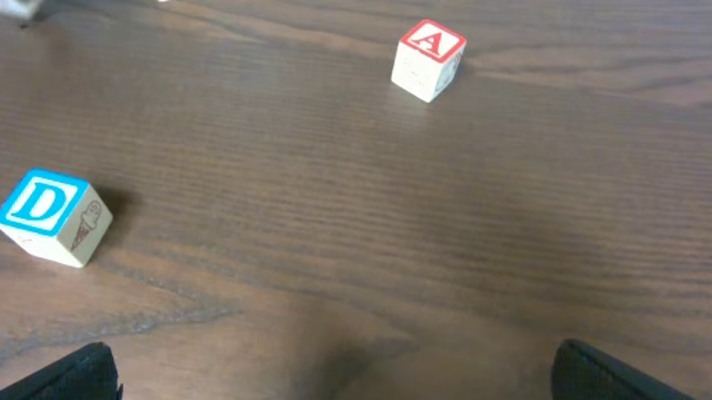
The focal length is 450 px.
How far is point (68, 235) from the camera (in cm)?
19.2
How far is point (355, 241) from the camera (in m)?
0.22
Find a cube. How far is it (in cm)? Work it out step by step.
Location: (51, 216)
Opposite edges: (30, 252), (84, 180)
Apparent span = √((84 − 30)² + (252 − 180)²) = 90 px
True span ≈ 4.1 cm
Depth = focal length × true span / apparent span = 450 × 4.1 / 90 = 20.5 cm
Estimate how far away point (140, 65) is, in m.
0.28
